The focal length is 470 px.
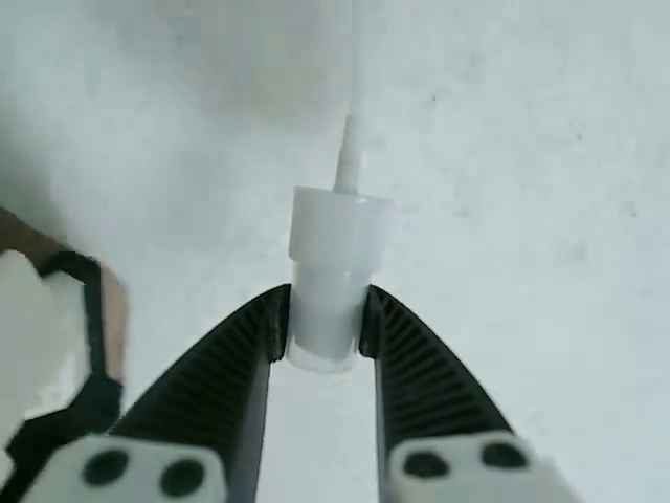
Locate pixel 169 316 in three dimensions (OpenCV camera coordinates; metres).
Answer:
(-0.076, 0.028, 0.204)

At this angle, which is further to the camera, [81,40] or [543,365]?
[543,365]

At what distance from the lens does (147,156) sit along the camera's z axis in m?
0.18

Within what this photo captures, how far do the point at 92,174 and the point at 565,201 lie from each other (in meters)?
0.18

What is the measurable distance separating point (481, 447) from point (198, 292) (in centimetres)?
14.8

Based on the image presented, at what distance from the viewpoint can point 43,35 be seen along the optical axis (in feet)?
0.51

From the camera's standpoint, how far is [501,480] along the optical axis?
7.4 cm

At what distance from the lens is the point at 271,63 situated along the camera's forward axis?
16.6 centimetres

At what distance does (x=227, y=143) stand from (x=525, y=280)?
132 mm

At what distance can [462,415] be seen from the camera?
0.297 feet

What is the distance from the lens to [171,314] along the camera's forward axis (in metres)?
0.20

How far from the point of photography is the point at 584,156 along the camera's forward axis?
0.18 meters

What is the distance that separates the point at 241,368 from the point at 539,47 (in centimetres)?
14.8

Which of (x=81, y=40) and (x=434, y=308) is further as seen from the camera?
(x=434, y=308)

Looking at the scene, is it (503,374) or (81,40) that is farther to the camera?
(503,374)

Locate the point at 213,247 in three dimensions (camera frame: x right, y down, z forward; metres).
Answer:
(-0.054, -0.002, 0.193)

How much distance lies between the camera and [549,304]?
0.20 meters

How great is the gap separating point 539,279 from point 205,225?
139mm

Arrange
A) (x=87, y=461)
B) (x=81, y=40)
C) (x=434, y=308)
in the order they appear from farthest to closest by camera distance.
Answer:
1. (x=434, y=308)
2. (x=81, y=40)
3. (x=87, y=461)

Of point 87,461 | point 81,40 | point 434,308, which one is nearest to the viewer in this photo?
point 87,461

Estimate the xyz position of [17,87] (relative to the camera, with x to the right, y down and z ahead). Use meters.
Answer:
(-0.114, -0.057, 0.163)

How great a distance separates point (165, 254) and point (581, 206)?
0.546 ft

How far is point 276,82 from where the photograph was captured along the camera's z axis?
0.17 m
